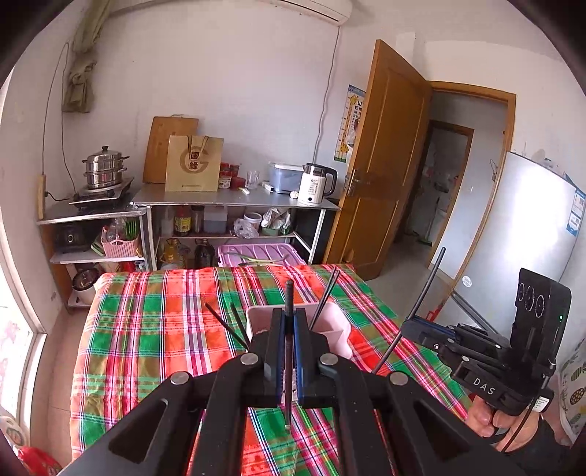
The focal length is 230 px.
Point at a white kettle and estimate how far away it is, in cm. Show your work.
Position in the image: (312, 192)
Opposite edges: (314, 204), (321, 165)
Size in pixels = sqrt((321 - 314)^2 + (204 - 165)^2) = 40 px
Real size: about 23.1 cm
Distance from the camera = focal length * real size / size in pixels = 230 * 23.1 / 40 = 132.8 cm
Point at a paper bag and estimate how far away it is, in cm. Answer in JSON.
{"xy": [194, 157], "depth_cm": 106.1}
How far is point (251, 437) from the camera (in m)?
0.252
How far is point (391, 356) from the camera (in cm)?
43.6
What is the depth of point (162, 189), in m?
1.109
